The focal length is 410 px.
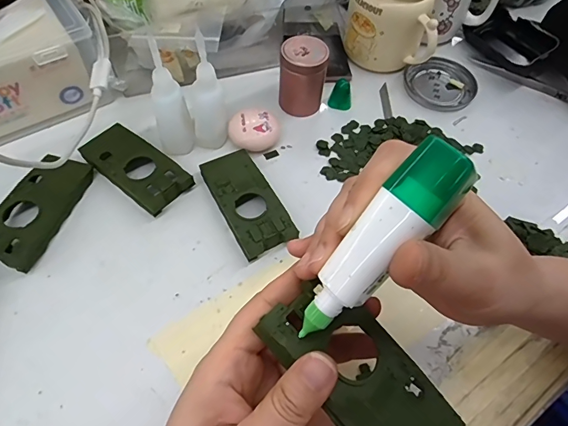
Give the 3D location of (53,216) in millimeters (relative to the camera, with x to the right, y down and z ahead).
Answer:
(-188, 3, 338)

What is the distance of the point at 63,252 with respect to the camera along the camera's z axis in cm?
33.3

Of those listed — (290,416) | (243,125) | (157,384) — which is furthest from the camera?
(243,125)

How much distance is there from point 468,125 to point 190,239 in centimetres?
30.4

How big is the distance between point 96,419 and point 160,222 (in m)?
0.150

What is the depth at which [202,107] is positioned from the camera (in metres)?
0.358

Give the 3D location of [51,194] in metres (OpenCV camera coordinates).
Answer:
(-0.193, -0.016, 0.345)

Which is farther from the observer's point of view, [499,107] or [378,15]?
[499,107]

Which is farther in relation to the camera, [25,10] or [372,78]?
[372,78]

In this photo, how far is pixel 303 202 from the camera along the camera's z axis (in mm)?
368

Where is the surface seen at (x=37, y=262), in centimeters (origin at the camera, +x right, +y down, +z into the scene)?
(-19.3, 3.9, 32.6)

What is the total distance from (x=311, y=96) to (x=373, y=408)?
0.984 feet

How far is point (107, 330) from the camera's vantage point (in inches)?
11.92

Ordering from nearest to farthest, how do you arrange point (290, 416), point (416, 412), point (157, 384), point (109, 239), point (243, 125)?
point (290, 416) < point (416, 412) < point (157, 384) < point (109, 239) < point (243, 125)

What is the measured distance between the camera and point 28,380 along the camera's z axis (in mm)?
284

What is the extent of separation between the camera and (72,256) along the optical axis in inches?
13.07

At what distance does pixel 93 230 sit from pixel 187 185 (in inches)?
3.35

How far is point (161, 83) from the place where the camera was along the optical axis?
13.15 inches

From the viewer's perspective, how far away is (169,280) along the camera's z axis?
1.062ft

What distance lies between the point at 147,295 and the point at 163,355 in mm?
48

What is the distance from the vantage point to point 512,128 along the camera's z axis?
16.73 inches

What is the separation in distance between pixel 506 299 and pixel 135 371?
9.44 inches

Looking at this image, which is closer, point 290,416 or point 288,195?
point 290,416
